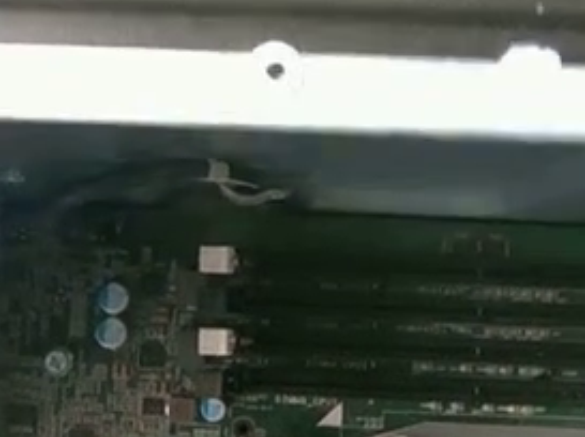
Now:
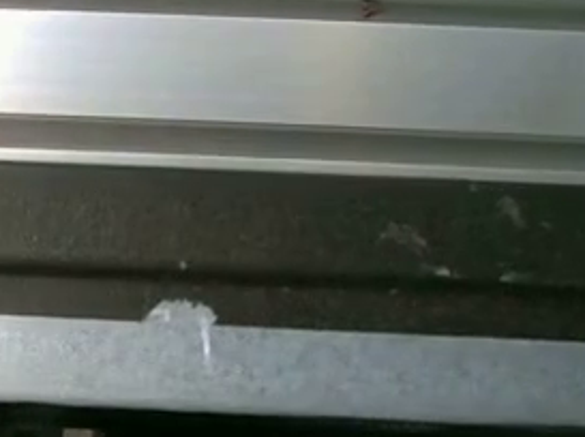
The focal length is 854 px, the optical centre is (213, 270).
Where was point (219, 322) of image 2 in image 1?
[563, 61]
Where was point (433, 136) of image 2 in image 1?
hidden
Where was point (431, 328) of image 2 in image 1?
out of view
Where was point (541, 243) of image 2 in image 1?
out of view
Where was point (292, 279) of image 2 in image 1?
out of view
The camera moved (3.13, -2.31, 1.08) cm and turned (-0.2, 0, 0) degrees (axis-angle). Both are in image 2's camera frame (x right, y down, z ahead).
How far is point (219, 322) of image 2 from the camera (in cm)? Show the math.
Same point in image 1: (563, 61)
Lens distortion: small
With the camera's turn undone = (563, 61) rotated by (0.2, 0, 0) degrees = (563, 58)
Disparity in x = 563 - 219 = 344 px
Pixels from centre = 563 - 213 = 350 px
Depth = (focal length · move right - pixels from centre · move ahead) / disparity = (854 · 3.13 - 350 · 1.08) / 344 = (2673.02 - 378) / 344 = 2295.02 / 344 = 6.7 cm
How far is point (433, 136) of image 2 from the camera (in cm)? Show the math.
Same point in image 1: hidden, so can't triangulate
Depth ≈ 24.0 cm
